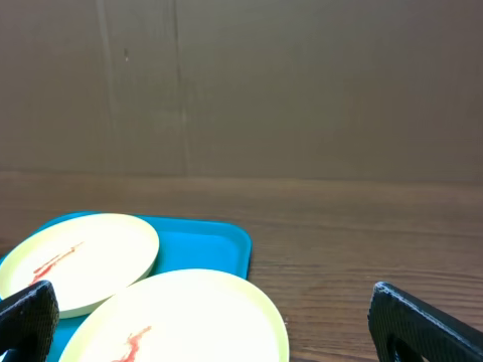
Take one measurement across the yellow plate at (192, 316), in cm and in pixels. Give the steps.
True span ~ 17.3 cm
Edge pixels: (90, 315), (280, 315)
Span in the image = 280 - 90 = 190 px
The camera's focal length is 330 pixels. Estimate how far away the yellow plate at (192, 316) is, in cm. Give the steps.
Distance from the camera = focal length * true span / span in the image = 330 * 17.3 / 190 = 30.0 cm
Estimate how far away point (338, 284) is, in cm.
35.3
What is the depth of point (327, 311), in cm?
31.9
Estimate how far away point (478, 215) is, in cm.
45.5
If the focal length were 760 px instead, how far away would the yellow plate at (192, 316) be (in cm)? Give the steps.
Distance from the camera = focal length * true span / span in the image = 760 * 17.3 / 190 = 69.2 cm
